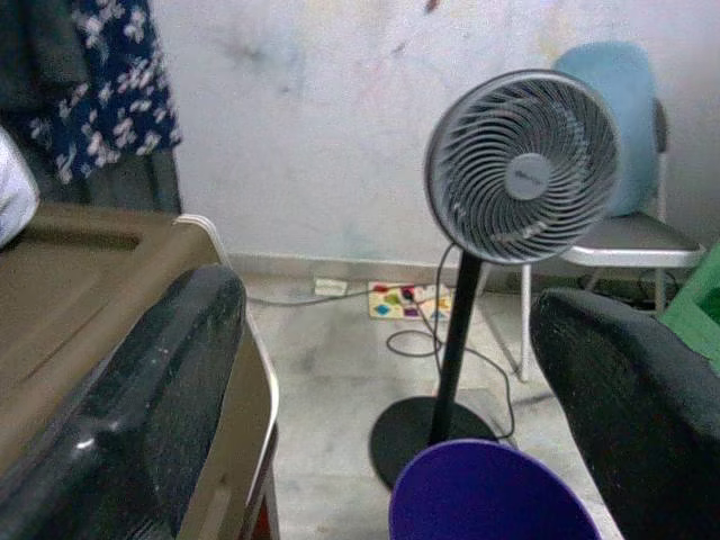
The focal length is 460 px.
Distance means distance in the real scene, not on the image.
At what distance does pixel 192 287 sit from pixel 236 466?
0.305m

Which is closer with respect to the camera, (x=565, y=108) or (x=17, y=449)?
(x=17, y=449)

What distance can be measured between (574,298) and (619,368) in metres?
0.021

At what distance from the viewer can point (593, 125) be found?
1.989 ft

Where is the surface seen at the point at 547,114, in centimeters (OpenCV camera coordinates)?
(24.2, -20.4, 59.7)

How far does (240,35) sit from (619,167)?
1.024 metres

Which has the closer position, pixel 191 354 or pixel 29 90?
pixel 191 354

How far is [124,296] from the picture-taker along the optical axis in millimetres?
267

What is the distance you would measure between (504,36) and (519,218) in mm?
815

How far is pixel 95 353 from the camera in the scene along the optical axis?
0.766 ft

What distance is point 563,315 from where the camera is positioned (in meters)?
0.091

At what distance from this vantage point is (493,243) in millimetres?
647

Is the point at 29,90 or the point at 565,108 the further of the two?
the point at 29,90

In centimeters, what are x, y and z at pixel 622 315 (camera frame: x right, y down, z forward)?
(4.5, 0.8, 7.8)

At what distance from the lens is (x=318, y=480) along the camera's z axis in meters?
0.922

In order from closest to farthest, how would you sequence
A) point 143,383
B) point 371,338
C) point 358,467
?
point 143,383 → point 358,467 → point 371,338

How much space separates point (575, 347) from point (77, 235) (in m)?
0.363

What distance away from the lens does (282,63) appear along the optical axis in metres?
1.247

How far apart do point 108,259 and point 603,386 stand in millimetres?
336

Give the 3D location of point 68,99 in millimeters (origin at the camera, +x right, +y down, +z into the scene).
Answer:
(-521, -302, 808)

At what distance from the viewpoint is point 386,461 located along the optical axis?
0.948 m

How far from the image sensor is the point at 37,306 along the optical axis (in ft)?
0.907

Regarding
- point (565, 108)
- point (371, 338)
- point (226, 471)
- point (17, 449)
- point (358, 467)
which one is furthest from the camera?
point (371, 338)
